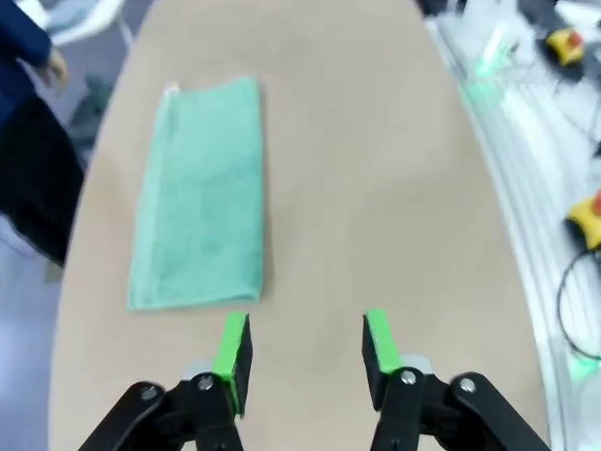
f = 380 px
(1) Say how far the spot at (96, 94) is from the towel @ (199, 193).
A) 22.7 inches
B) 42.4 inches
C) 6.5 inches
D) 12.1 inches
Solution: B)
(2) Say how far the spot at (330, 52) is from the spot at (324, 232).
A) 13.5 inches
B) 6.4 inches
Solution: A)
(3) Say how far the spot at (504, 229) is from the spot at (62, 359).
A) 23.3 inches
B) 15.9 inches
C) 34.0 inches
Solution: A)
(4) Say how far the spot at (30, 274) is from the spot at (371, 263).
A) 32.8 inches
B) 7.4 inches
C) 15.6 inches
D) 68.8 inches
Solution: D)
